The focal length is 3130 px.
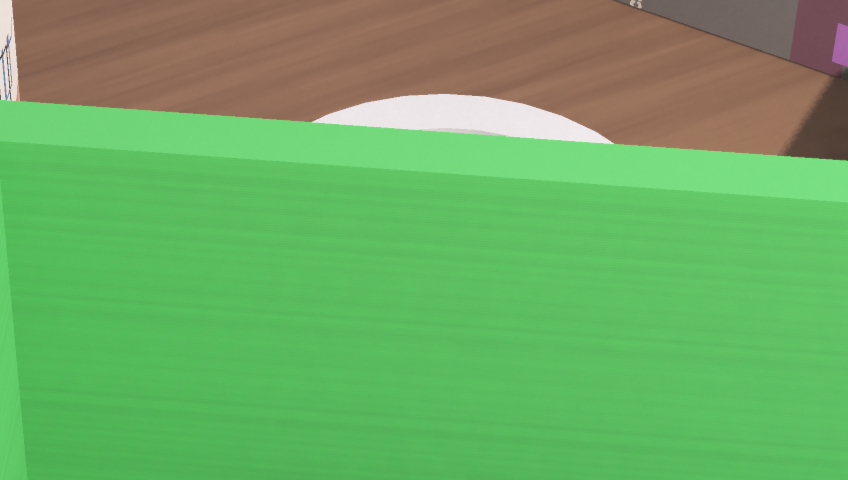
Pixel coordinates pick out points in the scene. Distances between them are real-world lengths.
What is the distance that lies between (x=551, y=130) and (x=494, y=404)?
4.84 inches

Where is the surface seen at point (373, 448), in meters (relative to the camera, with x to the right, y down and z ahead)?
(-0.009, 0.036, 0.546)

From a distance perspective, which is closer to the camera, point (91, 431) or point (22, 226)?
point (22, 226)

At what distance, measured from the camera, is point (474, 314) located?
52.1 centimetres

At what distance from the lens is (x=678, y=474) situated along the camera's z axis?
0.545 meters

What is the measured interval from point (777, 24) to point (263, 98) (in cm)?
11.5

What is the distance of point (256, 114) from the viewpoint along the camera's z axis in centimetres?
68.3

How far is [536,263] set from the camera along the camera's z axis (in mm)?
511

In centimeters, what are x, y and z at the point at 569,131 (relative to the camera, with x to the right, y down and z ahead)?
(3.0, -2.2, 64.7)

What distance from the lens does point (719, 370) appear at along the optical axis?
0.526 m

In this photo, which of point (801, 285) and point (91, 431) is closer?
point (801, 285)

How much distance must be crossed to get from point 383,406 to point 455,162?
0.188 ft

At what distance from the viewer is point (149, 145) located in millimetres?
501

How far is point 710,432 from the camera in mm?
537

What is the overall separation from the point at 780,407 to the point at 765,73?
179 mm

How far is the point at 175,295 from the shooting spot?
523mm

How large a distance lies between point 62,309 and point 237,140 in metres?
0.048

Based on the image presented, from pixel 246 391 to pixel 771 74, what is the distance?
202 millimetres

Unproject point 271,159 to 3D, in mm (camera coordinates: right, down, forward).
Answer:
(-24, -13, 499)

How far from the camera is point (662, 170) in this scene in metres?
0.500
